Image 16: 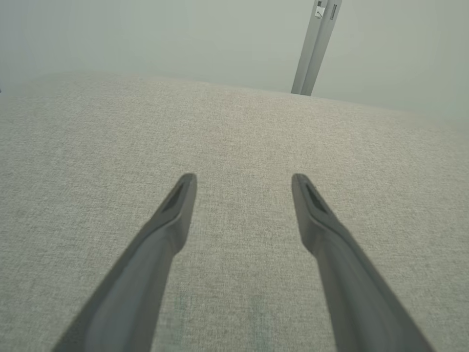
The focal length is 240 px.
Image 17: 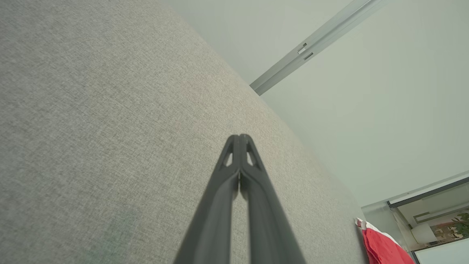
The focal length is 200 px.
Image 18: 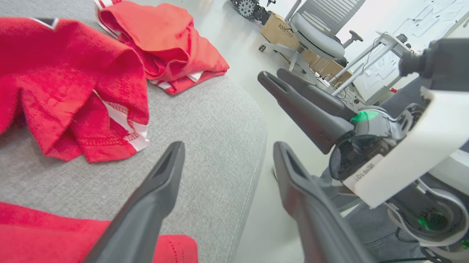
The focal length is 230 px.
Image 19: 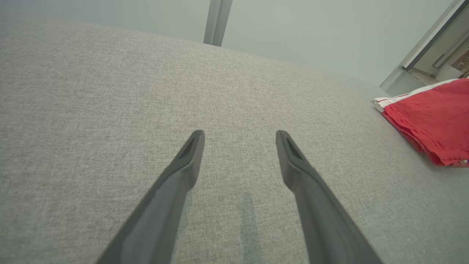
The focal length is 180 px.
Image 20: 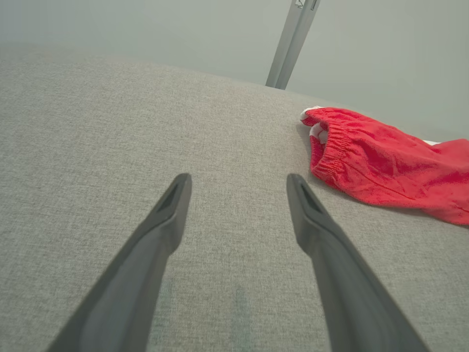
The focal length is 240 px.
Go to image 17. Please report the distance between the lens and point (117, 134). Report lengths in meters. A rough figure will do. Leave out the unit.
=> 0.16
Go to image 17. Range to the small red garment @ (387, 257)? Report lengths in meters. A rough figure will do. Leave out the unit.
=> 0.41
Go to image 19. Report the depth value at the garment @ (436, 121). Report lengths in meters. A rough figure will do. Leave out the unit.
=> 0.29
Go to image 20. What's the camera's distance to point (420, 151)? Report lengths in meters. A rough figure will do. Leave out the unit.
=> 0.27
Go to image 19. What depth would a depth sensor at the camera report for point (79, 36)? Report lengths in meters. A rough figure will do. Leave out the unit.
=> 0.23
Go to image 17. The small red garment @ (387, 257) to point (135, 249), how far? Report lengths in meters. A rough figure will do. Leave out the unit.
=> 0.52
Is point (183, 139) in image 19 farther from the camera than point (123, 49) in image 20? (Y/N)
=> N
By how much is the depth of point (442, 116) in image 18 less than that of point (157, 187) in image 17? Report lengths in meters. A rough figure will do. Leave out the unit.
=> 0.05
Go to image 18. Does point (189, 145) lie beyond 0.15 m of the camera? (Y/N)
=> Y
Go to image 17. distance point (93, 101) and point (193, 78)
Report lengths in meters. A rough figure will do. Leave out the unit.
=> 0.14
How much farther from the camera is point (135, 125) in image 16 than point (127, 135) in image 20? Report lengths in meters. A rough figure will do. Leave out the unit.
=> 0.06
